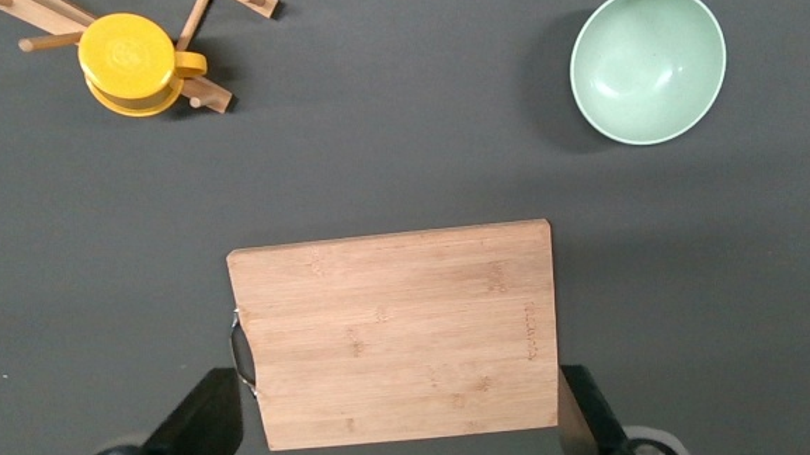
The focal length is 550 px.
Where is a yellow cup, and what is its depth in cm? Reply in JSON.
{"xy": [136, 73], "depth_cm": 41.9}
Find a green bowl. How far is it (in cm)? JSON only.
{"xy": [650, 52], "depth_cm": 50.4}
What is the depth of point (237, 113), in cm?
53.2
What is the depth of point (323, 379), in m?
0.590
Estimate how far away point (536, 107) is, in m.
0.530
